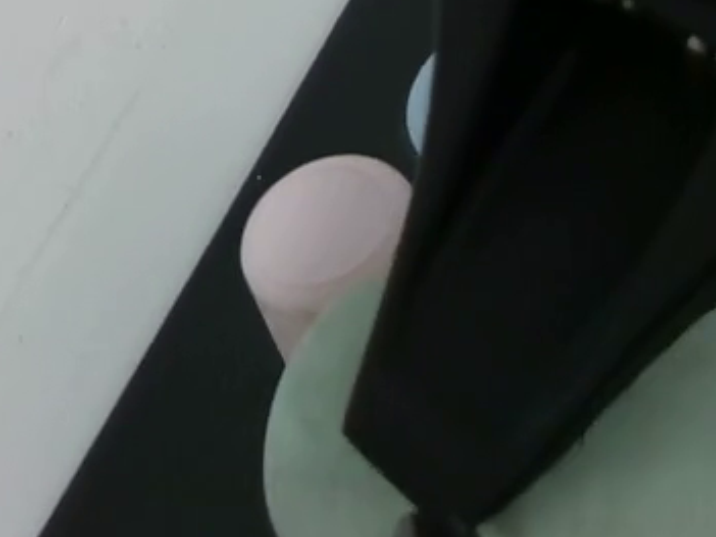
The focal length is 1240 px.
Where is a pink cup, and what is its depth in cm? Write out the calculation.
Location: (317, 225)
Edges: (254, 293), (400, 172)
Apparent span = sqrt((400 - 254)^2 + (293 - 172)^2) = 190 px
True span: about 6.1 cm
Distance = focal length * true span / apparent span = 1240 * 6.1 / 190 = 39.8 cm
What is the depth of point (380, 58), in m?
0.651
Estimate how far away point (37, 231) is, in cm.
55.3
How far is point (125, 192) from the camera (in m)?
0.589
